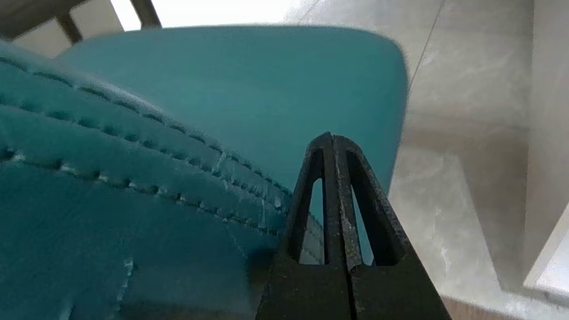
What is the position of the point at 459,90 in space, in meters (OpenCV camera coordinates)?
(0.601, -0.237, 1.315)

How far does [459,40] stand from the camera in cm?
154.1

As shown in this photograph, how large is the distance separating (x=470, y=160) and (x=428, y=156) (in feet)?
0.376

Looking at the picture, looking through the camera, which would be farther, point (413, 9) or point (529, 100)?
point (413, 9)

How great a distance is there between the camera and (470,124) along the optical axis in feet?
3.882

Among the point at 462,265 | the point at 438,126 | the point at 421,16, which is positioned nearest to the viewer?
the point at 462,265

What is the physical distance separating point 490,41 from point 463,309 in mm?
1138

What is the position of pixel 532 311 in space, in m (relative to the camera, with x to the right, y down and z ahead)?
(0.504, 0.307, 0.763)

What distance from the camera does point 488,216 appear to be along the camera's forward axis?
0.938 meters

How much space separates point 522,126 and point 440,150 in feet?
0.893

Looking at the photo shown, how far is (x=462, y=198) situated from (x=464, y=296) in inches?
10.89

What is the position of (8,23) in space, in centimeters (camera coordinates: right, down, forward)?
(-51.7, -25.5, 75.2)

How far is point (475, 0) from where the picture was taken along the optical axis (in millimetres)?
1745

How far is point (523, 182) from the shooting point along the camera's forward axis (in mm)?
996

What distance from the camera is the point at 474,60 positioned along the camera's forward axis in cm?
142.9

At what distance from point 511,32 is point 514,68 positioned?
25.4 cm

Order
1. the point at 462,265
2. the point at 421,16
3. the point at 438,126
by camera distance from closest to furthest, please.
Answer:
the point at 462,265 → the point at 438,126 → the point at 421,16

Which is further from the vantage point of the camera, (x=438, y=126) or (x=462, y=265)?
(x=438, y=126)

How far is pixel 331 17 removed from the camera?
1.859 metres

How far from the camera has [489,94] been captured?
1.275 meters

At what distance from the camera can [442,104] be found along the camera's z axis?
1272mm

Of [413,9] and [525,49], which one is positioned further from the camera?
[413,9]

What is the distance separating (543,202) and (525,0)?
4.498 feet
